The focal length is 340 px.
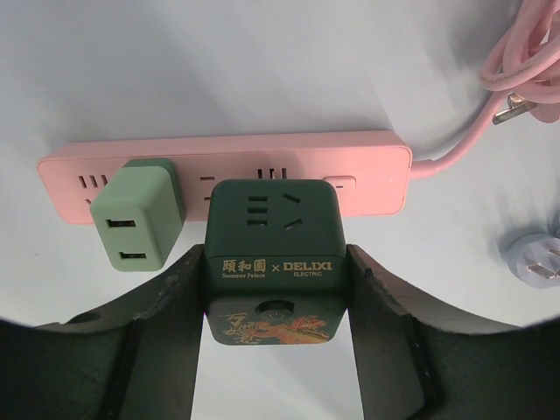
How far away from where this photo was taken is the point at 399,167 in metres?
0.191

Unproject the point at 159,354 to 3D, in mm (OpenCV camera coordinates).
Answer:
(-29, 33, 80)

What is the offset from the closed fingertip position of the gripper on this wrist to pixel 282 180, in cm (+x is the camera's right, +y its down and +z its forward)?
(0.1, -3.2, 0.2)

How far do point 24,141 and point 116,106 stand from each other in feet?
0.214

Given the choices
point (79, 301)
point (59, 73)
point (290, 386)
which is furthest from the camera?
point (290, 386)

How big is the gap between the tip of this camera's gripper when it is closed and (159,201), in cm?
6.6

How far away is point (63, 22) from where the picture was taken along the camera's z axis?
169 millimetres

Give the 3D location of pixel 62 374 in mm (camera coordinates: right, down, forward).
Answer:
(-33, 24, 50)

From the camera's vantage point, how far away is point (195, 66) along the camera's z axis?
181 mm

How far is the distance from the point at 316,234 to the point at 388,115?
0.102 meters

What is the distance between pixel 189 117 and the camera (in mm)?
196

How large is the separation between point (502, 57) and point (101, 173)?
0.217m

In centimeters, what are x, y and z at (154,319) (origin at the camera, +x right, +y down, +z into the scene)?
(-2.9, 2.4, 7.7)

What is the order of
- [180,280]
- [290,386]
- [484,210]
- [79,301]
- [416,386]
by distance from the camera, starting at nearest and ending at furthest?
1. [416,386]
2. [180,280]
3. [484,210]
4. [79,301]
5. [290,386]

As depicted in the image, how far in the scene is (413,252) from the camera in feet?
0.830

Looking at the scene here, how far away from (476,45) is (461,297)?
0.640 ft

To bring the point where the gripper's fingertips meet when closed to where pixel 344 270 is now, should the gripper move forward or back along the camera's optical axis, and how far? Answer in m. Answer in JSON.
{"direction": "back", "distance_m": 0.025}

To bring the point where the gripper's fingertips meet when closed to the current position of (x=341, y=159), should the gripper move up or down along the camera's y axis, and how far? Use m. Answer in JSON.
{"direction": "up", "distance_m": 0.047}

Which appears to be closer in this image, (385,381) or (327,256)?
(385,381)

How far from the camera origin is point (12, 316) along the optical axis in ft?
0.960

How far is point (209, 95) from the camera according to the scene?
0.189 meters

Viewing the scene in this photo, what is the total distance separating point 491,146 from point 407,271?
10.8cm

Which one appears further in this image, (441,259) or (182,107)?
(441,259)

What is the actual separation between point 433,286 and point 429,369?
0.234 m

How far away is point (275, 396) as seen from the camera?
1.214ft

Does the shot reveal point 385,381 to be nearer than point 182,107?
Yes

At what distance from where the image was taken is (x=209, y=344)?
1.043 feet
